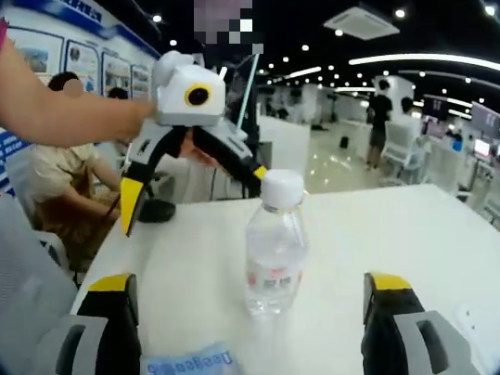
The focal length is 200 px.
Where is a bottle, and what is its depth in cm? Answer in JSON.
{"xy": [275, 252], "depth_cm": 15.4}
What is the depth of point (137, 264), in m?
0.274
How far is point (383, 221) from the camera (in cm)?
39.0
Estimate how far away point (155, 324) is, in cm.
18.3
